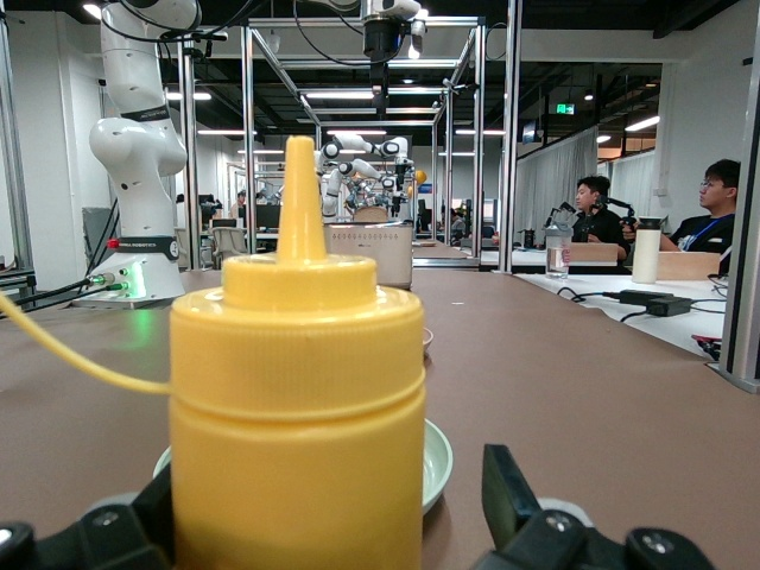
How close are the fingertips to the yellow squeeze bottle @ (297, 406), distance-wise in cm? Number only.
8.6
